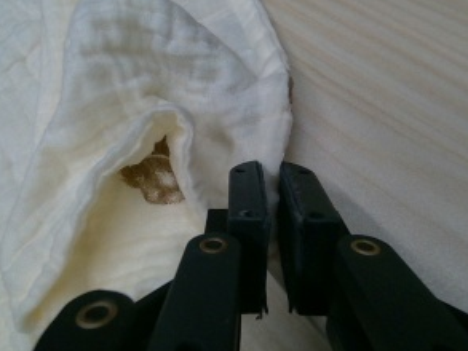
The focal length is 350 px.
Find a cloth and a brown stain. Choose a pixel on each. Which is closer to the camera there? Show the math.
Cloth: pixel (16, 93), depth ≈ 16.2 cm
Brown stain: pixel (154, 174), depth ≈ 10.9 cm
Compare the depths: 10.9 < 16.2
Answer: brown stain
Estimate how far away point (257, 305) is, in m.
0.075
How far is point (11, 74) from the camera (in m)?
0.169
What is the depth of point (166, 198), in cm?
10.5
